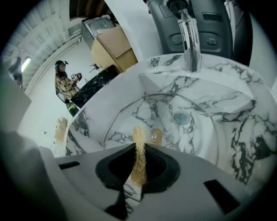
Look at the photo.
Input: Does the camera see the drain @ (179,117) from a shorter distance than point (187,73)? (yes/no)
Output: No
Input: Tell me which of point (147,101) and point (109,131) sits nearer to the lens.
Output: Point (109,131)
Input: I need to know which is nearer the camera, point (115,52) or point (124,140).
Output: Point (124,140)
